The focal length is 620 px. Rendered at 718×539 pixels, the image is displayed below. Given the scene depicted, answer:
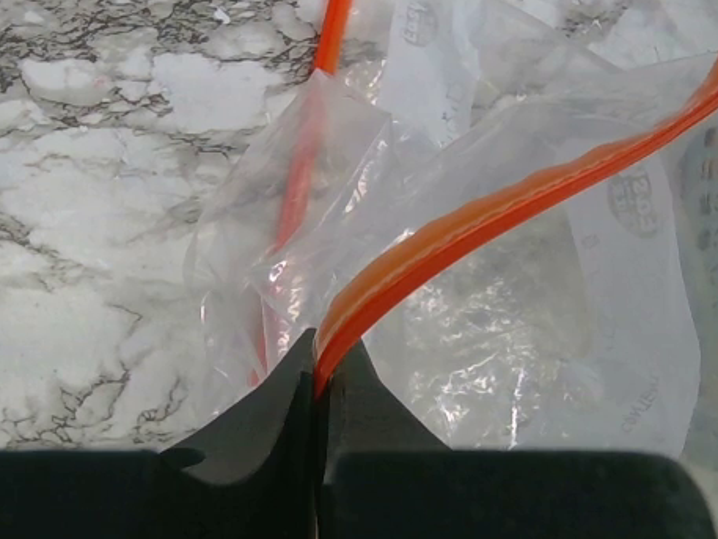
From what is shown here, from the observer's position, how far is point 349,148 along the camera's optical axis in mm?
330

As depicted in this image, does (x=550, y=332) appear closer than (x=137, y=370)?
No

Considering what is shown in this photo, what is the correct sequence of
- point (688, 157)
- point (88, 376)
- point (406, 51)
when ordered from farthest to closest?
1. point (688, 157)
2. point (406, 51)
3. point (88, 376)

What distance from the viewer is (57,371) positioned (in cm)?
27.9

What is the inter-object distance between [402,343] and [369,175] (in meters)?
0.092

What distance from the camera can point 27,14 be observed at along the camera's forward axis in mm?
285

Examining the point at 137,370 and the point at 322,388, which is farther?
the point at 137,370

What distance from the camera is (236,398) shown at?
11.95 inches

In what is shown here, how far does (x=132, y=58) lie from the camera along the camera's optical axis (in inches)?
11.76

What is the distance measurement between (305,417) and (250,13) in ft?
0.912

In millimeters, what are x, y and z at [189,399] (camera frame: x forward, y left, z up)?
(296, 82, -63)

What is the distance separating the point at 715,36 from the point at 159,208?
0.391 metres

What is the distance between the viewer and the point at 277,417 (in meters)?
0.090

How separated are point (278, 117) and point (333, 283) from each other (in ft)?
0.299

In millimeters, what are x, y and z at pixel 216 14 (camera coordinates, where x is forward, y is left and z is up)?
(313, 73, 130)

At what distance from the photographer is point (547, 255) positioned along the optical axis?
0.366 meters

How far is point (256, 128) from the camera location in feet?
1.037

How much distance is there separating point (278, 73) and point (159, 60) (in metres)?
0.060

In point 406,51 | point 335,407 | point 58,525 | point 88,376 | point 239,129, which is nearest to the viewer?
point 58,525

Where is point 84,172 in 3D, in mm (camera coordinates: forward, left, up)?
(288, 130, 46)

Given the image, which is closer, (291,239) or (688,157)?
(291,239)

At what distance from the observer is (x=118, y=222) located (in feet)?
0.957

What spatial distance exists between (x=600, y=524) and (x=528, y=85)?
0.373m
